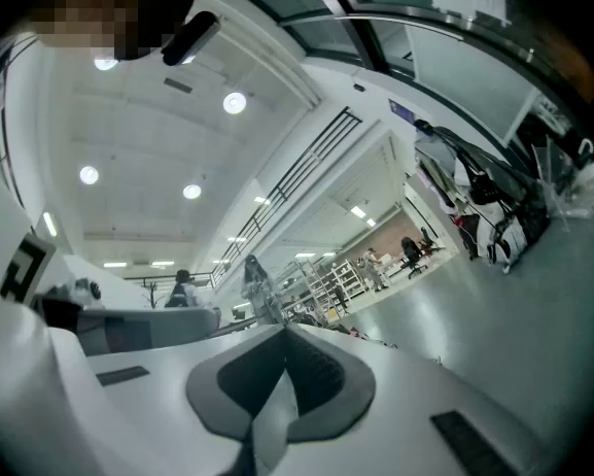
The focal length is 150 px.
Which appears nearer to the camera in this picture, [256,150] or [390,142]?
[390,142]

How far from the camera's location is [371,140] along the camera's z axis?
258.1cm

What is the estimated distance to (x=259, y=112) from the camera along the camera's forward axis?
3297mm

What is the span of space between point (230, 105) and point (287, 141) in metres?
1.78

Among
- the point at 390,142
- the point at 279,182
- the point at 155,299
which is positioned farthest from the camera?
the point at 279,182

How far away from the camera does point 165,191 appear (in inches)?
138.59

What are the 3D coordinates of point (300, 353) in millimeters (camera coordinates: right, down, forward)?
(3, 70, 81)

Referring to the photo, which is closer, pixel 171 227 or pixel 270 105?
pixel 270 105

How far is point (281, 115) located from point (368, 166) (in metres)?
2.59

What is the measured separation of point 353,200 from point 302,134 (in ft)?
7.45

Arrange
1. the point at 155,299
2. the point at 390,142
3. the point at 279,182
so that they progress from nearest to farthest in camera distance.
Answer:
the point at 155,299 → the point at 390,142 → the point at 279,182

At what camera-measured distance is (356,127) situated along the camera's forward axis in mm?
2815

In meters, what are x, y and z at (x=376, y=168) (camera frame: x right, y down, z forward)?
(1.972, -1.730, 3.522)

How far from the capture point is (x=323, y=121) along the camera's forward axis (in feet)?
10.88

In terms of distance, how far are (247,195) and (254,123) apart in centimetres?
216.8

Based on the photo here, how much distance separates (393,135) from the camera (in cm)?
242.3

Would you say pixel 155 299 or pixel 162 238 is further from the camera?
pixel 162 238

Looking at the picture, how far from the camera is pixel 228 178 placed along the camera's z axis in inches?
169.50

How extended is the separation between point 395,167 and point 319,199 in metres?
2.42

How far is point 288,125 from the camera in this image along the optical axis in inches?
151.26

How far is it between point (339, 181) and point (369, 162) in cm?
83.0

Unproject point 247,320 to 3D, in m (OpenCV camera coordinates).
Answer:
(-0.773, 1.313, 2.195)

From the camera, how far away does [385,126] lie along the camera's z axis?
2.40 metres
